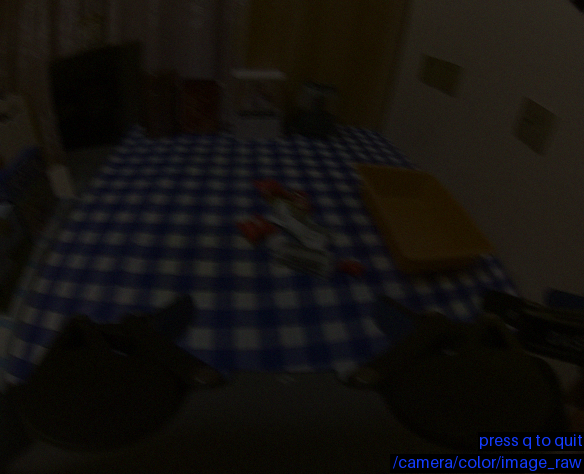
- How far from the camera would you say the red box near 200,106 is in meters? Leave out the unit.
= 0.666
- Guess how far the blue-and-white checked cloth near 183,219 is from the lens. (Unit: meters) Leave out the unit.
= 0.449
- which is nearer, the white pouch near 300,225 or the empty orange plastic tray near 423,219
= white pouch
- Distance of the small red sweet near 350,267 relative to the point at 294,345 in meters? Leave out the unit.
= 0.142
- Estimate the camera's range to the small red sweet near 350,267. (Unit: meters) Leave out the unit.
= 0.384
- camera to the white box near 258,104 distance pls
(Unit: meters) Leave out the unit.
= 0.662
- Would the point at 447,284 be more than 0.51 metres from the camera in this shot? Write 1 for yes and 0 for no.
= 0
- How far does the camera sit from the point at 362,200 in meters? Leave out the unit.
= 0.555
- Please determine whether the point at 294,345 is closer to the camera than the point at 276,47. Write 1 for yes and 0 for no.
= 1
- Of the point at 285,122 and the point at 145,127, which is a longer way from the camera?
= point at 285,122
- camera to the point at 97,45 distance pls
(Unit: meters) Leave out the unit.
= 0.636
